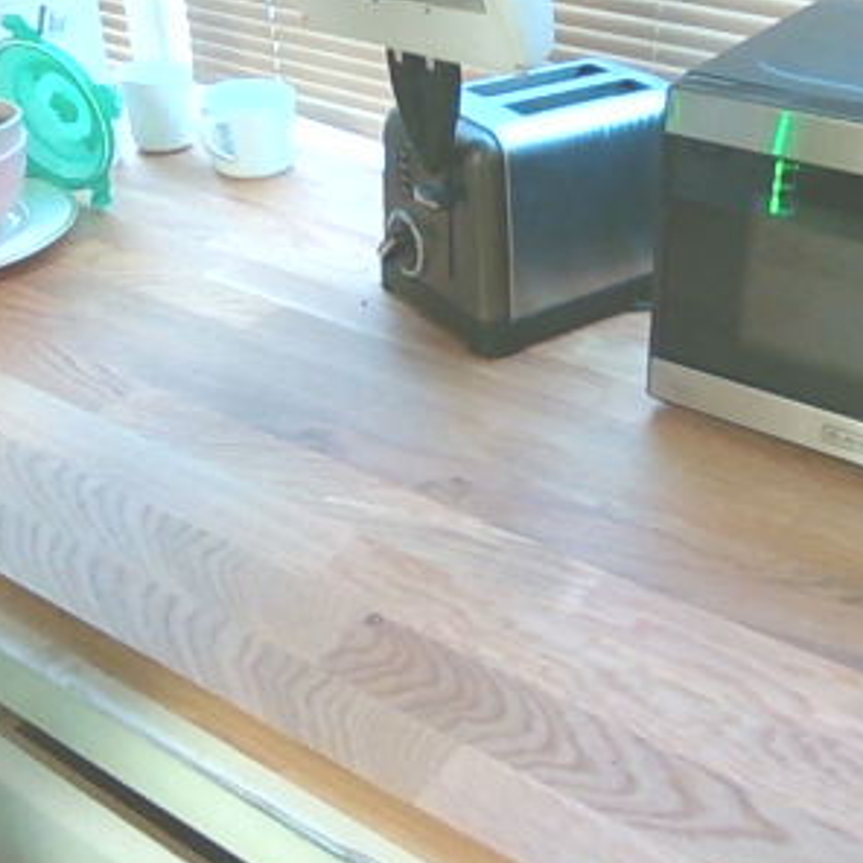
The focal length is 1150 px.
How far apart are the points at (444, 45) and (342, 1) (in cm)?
8.8
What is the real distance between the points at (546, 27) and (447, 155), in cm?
14.2
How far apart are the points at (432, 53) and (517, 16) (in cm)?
9.4
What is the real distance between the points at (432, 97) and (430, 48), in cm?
4.2
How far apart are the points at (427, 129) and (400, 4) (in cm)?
9.6
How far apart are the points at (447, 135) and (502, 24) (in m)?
0.12
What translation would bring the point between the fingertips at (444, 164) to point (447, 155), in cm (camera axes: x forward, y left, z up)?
-1.8, -0.4, 0.4
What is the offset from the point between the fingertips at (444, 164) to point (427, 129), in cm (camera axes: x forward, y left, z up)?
-2.6, 1.0, 2.1
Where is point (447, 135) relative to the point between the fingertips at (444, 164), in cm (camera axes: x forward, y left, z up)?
-3.1, -0.5, 1.6
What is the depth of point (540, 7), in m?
0.72
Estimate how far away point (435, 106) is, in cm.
81.1
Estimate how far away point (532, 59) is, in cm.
73.1
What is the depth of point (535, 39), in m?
0.73
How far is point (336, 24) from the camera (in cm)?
81.2
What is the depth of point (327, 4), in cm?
80.5
